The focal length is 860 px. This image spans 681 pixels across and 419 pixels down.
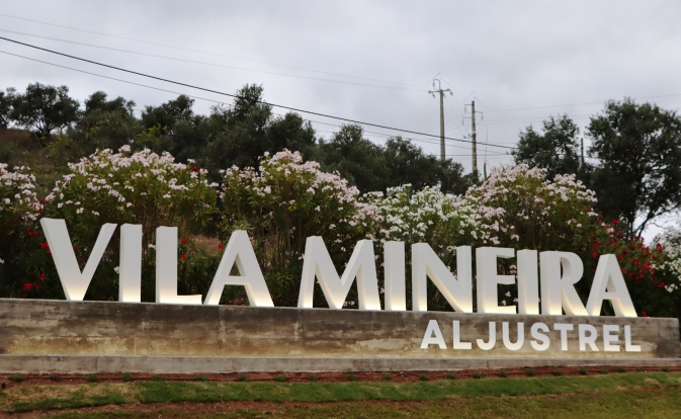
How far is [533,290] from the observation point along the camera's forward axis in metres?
20.3

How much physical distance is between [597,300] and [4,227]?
14185 millimetres

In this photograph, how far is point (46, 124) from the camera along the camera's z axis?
57.0m

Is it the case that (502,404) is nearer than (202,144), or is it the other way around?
(502,404)

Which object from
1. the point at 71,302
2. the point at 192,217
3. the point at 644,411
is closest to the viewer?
the point at 71,302

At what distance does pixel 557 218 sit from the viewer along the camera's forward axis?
25296mm

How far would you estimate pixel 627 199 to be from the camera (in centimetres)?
3819

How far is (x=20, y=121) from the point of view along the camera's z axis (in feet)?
186

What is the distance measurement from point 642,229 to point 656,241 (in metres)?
12.5

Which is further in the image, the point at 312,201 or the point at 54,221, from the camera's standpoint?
the point at 312,201

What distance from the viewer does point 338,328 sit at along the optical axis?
17100 mm

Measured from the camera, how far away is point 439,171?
1883 inches

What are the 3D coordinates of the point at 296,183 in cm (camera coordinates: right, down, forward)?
(-110, -65, 2176)

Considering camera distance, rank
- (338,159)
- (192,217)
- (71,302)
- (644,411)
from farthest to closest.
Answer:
(338,159) > (192,217) > (644,411) > (71,302)

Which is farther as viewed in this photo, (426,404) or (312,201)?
(312,201)

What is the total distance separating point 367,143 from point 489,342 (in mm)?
24982

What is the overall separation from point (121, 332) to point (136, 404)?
1.91 metres

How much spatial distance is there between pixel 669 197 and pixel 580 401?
2382 centimetres

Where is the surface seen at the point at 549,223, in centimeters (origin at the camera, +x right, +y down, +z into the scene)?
(625, 41, 2548)

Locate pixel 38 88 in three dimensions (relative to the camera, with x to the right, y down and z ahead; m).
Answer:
(-19.92, -7.99, 56.98)

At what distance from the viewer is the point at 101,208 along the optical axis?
64.6ft

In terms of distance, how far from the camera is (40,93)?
5688 cm

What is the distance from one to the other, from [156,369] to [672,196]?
30044mm
